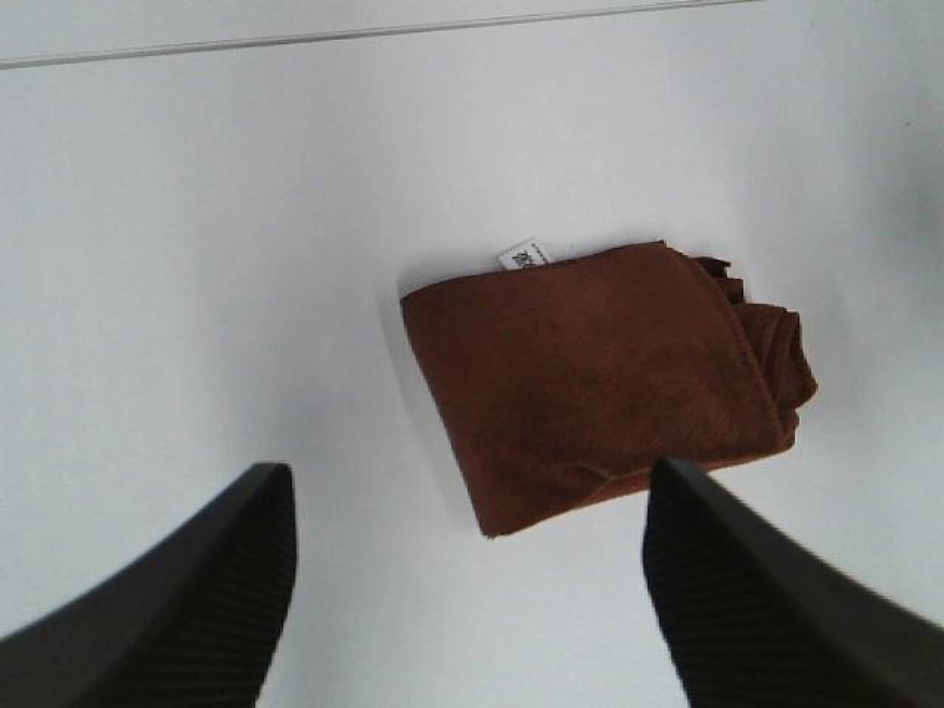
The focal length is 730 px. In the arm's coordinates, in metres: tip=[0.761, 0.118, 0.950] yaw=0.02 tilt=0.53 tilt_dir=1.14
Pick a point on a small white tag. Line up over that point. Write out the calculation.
Small white tag: pixel (525, 254)
Going straight down, the gripper lands at: (339, 438)
Gap right in the picture ≈ 0.090 m
Gap up in the picture ≈ 0.091 m
Picture right, in the arm's axes = (cos(yaw), sin(yaw)) = (cos(0.02), sin(0.02)) = (1.000, 0.020)
Picture up, in the arm's axes = (-sin(yaw), cos(yaw)) = (-0.020, 1.000)
Move = gap right × picture right + gap up × picture up = 0.090 × (1.000, 0.020) + 0.091 × (-0.020, 1.000) = (0.088, 0.093) m
New position = tip + move = (0.761, 0.118) + (0.088, 0.093) = (0.849, 0.211) m
Distance to move = √(0.088² + 0.093²) = 0.128 m
Lined up before the move (within 0.02 m)? 0.128 ≥ 0.02, so no
